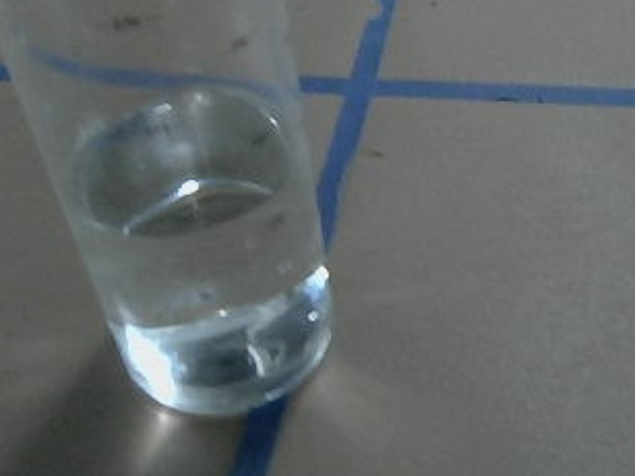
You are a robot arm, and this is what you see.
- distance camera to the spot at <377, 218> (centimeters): 29.9
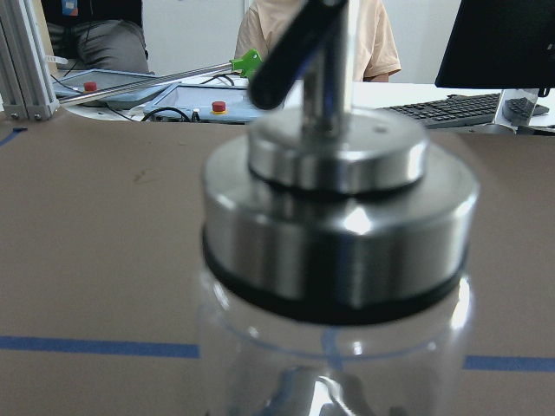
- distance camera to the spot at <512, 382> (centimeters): 23.5
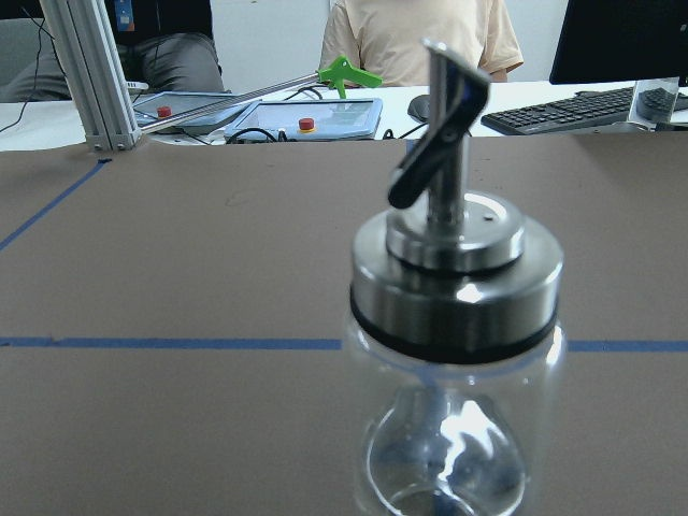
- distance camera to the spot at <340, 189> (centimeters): 54.5
